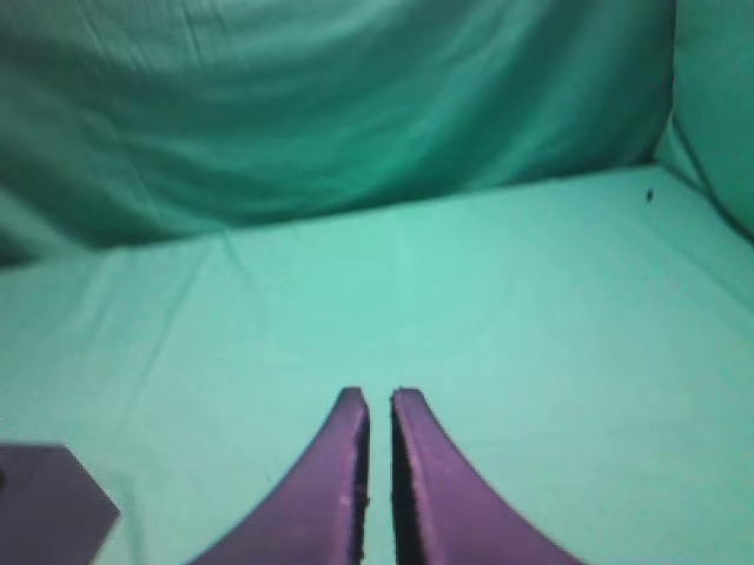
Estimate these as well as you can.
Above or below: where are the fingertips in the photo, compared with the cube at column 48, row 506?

Above.

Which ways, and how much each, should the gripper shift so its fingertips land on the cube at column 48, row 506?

Left 7.6 inches / down 8.1 inches / forward 6.4 inches.

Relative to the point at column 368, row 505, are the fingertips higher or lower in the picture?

Higher.

